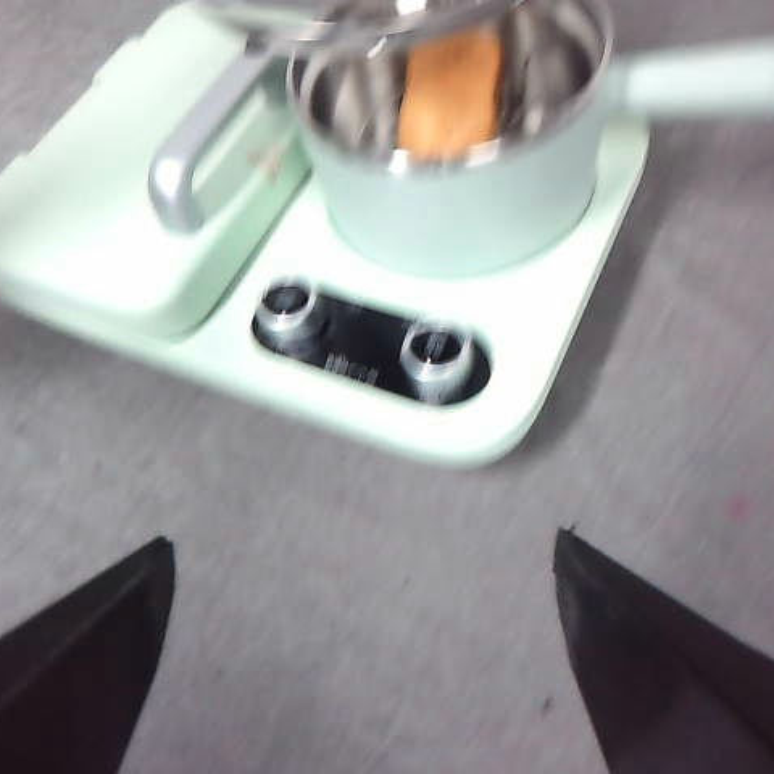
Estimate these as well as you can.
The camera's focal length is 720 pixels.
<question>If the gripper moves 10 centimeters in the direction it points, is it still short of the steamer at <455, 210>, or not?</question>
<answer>yes</answer>
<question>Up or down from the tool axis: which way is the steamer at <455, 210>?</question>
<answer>Go up.</answer>
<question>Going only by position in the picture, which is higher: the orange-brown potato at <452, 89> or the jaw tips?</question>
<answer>In the picture, the orange-brown potato at <452, 89> appears higher than the jaw tips.</answer>
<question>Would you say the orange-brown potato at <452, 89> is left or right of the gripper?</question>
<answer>right</answer>
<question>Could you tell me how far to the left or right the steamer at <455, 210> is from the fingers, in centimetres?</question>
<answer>Maybe 4.3 centimeters to the right.</answer>
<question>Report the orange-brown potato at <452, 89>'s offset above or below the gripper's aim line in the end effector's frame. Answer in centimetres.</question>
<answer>You'd move 7.8 centimeters up.</answer>
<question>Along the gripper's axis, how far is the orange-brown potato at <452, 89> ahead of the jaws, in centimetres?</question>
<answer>Close to 26.9 centimeters.</answer>
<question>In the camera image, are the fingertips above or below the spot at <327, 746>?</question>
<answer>In the camera image, the fingertips are above the spot at <327, 746>.</answer>
